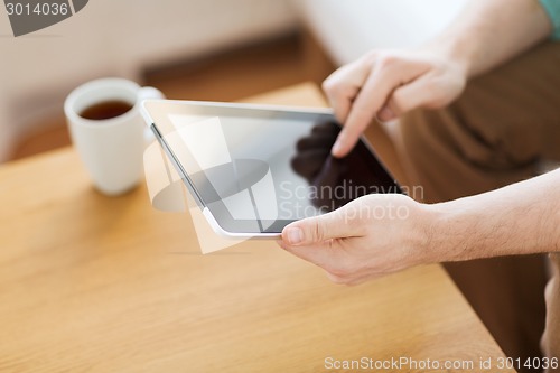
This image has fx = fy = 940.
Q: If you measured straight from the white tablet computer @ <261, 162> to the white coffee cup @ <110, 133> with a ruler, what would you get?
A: About 0.147 meters
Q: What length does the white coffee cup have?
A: About 0.109 meters
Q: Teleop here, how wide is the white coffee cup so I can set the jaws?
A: About 0.070 meters
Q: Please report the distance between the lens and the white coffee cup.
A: About 0.858 meters
